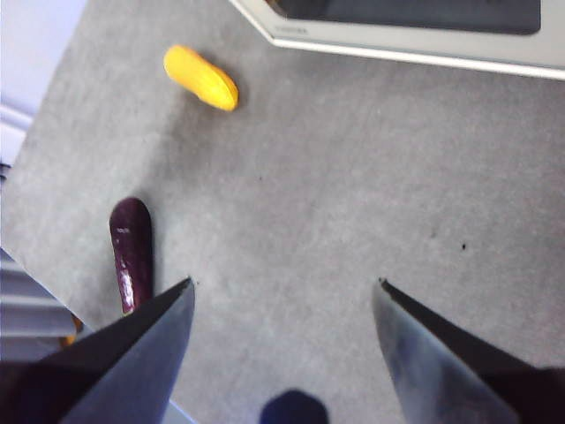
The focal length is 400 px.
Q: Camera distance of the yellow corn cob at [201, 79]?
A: 460 millimetres
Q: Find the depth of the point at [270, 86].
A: 452 millimetres
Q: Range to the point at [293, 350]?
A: 364 millimetres
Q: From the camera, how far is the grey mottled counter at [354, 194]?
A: 367 millimetres
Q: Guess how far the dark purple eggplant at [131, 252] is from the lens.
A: 457 millimetres
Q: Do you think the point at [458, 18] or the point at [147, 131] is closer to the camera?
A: The point at [458, 18]
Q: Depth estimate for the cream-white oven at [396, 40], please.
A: 328 millimetres
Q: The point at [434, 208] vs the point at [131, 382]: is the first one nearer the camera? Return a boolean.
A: False
